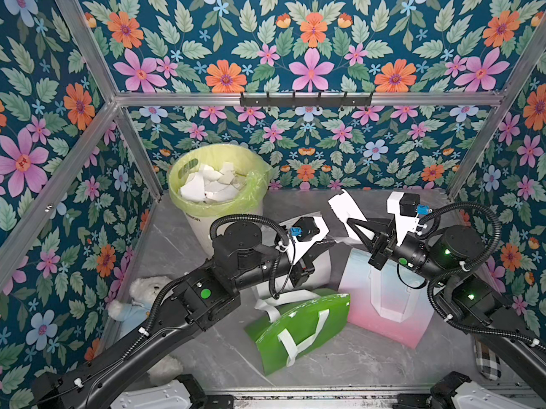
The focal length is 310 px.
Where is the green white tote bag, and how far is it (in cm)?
(294, 325), 68.7 cm
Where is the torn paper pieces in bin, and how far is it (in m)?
(223, 184), 0.907 m
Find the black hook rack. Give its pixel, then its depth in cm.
(267, 102), 92.8 cm
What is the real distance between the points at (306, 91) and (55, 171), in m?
0.71
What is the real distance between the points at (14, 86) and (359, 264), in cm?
85.7
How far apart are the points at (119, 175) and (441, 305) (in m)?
1.01
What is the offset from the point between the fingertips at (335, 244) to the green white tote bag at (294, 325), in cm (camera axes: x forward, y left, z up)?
10.2, 7.6, -18.9
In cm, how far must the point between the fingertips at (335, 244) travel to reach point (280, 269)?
12.7
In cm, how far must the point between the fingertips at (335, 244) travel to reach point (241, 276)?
19.1
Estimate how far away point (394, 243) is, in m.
0.54
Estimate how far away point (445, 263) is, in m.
0.49
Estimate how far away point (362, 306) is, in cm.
79.8
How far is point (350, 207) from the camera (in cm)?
59.0
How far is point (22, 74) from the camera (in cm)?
65.6
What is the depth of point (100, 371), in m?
0.41
